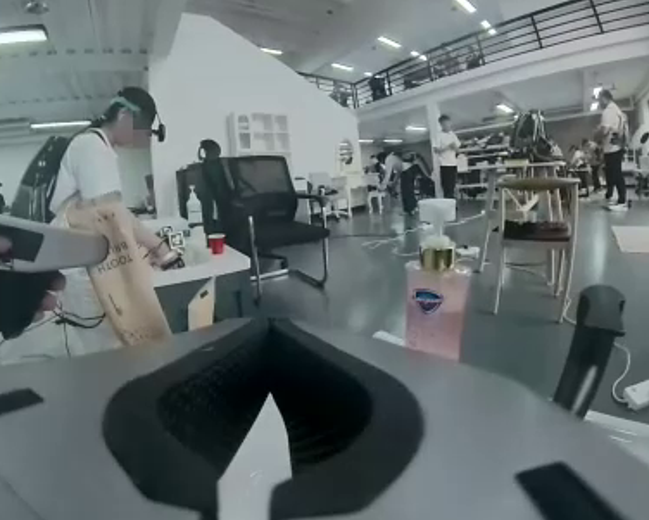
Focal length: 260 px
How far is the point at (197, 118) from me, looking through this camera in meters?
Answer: 2.82 meters.
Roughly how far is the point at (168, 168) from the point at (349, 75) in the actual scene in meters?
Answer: 7.00 meters.
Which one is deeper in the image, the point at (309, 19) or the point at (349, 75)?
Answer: The point at (349, 75).
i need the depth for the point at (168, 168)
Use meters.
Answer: 2.44 meters.
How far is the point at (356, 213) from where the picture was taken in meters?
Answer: 5.00 meters.
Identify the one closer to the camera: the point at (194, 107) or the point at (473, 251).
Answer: The point at (473, 251).
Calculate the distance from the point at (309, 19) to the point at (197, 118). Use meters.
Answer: 5.45 meters.
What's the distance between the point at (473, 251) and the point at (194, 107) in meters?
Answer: 3.60 meters.
